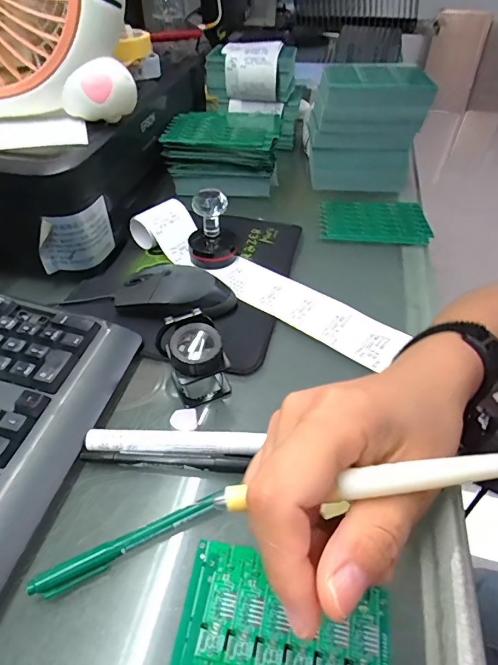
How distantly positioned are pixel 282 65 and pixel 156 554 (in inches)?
25.41

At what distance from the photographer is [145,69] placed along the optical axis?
0.542m

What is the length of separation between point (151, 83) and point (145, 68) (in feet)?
0.065

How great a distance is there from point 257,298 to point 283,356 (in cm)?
8.0

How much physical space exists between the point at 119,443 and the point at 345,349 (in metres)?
0.203

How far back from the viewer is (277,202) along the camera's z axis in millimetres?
660

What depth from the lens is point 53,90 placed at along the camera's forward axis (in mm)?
400

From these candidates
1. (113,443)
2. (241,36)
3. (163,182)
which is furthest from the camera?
(241,36)

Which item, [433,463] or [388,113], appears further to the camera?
[388,113]

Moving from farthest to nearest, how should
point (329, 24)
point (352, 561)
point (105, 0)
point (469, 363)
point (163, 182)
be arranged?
1. point (329, 24)
2. point (163, 182)
3. point (105, 0)
4. point (469, 363)
5. point (352, 561)

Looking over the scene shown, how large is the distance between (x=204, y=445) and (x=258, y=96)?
1.836ft

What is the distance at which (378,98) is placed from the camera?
50.1cm

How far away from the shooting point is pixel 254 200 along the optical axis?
0.589 metres

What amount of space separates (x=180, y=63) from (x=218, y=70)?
0.067 meters

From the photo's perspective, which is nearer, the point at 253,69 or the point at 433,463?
the point at 433,463

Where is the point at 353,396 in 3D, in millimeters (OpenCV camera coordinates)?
(39, 24, 156)

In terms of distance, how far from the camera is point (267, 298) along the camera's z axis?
1.403 feet

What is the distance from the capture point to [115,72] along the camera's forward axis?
407 mm

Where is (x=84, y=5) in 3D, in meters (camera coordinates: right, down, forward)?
(-0.142, -0.280, 0.363)

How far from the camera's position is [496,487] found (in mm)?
224

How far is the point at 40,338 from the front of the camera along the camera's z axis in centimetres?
33.9

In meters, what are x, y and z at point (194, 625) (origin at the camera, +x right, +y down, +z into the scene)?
(-0.025, 0.133, 0.191)

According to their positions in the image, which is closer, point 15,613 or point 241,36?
point 15,613
